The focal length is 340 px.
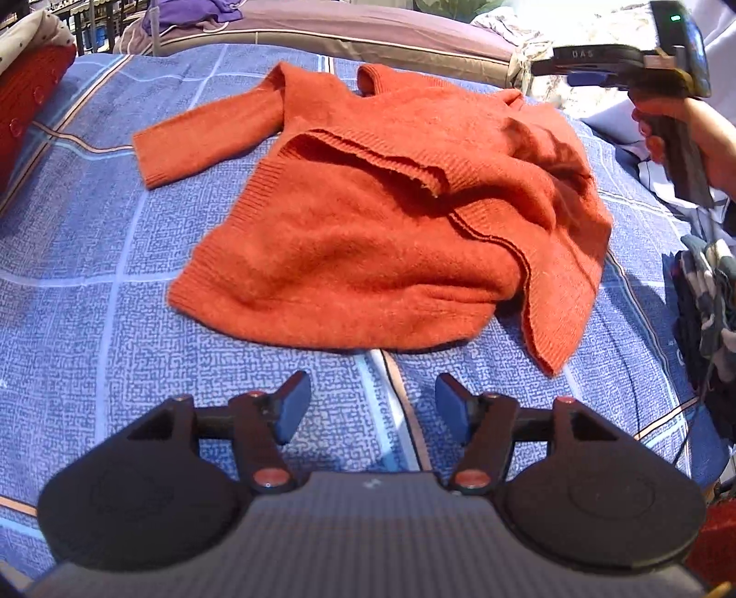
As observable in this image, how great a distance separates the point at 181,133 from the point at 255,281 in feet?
0.710

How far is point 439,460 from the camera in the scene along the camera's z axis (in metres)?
0.169

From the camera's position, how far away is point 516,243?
0.727 feet

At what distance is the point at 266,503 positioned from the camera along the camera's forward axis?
52mm

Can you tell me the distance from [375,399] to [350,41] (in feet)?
3.035

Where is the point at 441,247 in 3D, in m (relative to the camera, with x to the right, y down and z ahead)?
(0.044, -0.031, 0.209)

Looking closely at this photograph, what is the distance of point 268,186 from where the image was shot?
21.5 cm

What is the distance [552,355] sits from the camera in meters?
0.224

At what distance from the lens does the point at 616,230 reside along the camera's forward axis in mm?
360

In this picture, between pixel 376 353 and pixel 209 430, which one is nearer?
pixel 209 430

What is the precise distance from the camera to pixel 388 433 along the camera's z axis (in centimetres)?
17.5

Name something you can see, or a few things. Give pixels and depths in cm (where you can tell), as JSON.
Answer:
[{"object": "red garment", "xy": [28, 101]}, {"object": "blue checked bedspread", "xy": [92, 285], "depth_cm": 18.1}, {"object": "orange knit sweater", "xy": [368, 216], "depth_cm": 21.7}]

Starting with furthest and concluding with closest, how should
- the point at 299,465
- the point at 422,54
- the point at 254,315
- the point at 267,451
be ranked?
the point at 422,54 > the point at 254,315 > the point at 299,465 > the point at 267,451

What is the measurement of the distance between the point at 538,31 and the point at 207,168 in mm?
1541

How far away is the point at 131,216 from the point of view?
0.222m

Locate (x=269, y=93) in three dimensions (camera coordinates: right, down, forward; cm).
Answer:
(-11.1, -22.3, 31.4)

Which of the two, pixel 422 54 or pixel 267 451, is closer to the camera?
pixel 267 451

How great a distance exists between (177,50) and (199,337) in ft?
2.868
